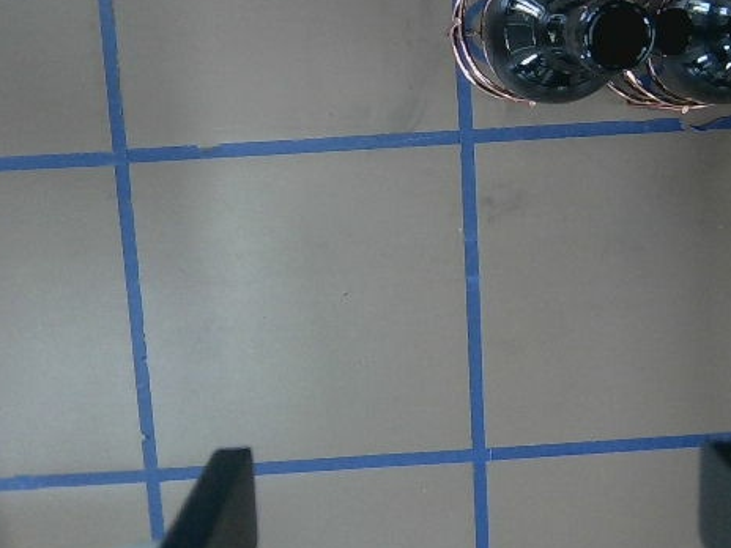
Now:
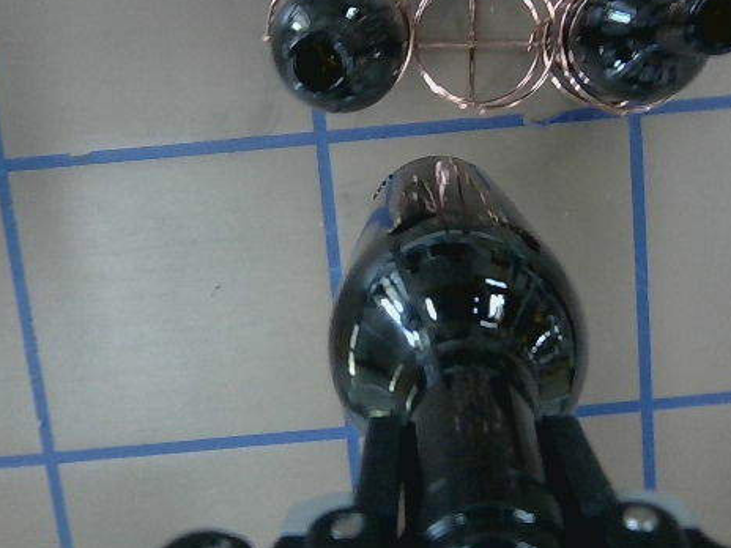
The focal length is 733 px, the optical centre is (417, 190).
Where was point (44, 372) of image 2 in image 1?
[153, 381]
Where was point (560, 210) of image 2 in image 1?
[714, 222]
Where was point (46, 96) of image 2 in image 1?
[176, 83]
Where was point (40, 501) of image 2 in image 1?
[137, 522]
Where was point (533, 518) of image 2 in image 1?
on the gripper
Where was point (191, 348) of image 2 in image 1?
[313, 359]
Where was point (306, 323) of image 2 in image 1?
[438, 335]
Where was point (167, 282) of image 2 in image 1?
[293, 287]
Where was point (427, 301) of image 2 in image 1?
out of view
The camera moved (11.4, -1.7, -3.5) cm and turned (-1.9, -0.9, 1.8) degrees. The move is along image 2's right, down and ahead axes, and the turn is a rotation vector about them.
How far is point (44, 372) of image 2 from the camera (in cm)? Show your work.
Match in image 1: (153, 381)
Lens distortion: small
Without the rotation = (153, 381) rotated by (1.9, 0.9, -1.8) degrees = (174, 362)
Disparity in x = 174 - 44 = 130 px
Pixels from centre = 174 - 417 = -243 px
Depth = (focal length × move right - pixels from centre × move ahead) / disparity = (733 × 11.4 - (-243) × (-3.5)) / 130 = (8356.2 - 850.5) / 130 = 7505.7 / 130 = 57.7 cm
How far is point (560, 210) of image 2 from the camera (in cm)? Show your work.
Match in image 1: (714, 222)
Lens distortion: small
Without the rotation = (714, 222) rotated by (1.9, 0.9, -1.8) degrees = (728, 188)
Disparity in x = 728 - 560 = 168 px
Pixels from centre = 728 - 417 = 311 px
Depth = (focal length × move right - pixels from centre × move ahead) / disparity = (733 × 11.4 - 311 × (-3.5)) / 168 = (8356.2 - (-1088.5)) / 168 = 9444.7 / 168 = 56.2 cm
